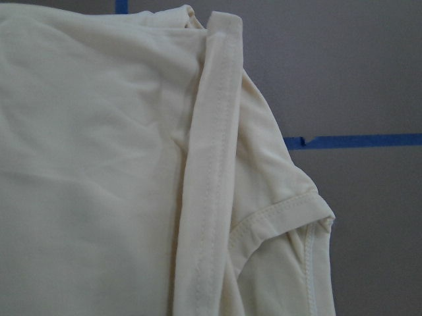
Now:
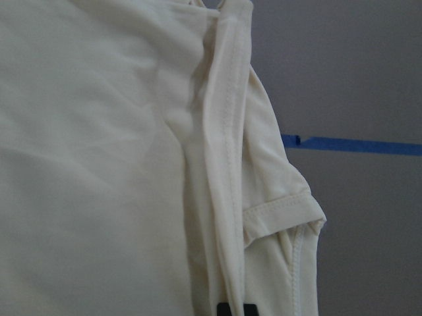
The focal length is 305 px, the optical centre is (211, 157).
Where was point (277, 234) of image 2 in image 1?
[287, 234]
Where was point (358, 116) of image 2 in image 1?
[364, 111]
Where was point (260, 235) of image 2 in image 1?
[268, 236]
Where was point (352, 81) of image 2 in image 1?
[355, 77]
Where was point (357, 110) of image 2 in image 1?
[362, 106]
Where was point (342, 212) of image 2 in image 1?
[355, 209]
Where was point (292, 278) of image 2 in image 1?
[305, 276]
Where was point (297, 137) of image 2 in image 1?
[301, 138]
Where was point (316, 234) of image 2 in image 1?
[327, 232]
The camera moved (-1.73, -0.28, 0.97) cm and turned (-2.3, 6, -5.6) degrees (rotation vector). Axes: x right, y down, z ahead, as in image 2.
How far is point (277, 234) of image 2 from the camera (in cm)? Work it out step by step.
Same point in image 1: (287, 234)
Lens distortion: small
With the camera's turn undone = (287, 234) rotated by (2.3, -6, 5.6) degrees = (246, 225)
Disparity in x = 246 − 277 = -31 px
Pixels from centre = 246 − 211 = 35 px
Depth = (focal length × move right − pixels from centre × move ahead) ÷ disparity = (305 × (-1.73) − 35 × 0.97) ÷ (-31) = (-527.65 − 33.95) ÷ (-31) = -561.6 ÷ (-31) = 18.1 cm
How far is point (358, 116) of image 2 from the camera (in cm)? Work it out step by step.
Same point in image 1: (364, 111)
Lens distortion: small
With the camera's turn undone = (364, 111) rotated by (2.3, -6, 5.6) degrees = (331, 114)
Disparity in x = 331 − 358 = -27 px
Pixels from centre = 331 − 211 = 120 px
Depth = (focal length × move right − pixels from centre × move ahead) ÷ disparity = (305 × (-1.73) − 120 × 0.97) ÷ (-27) = (-527.65 − 116.4) ÷ (-27) = -644.05 ÷ (-27) = 23.9 cm
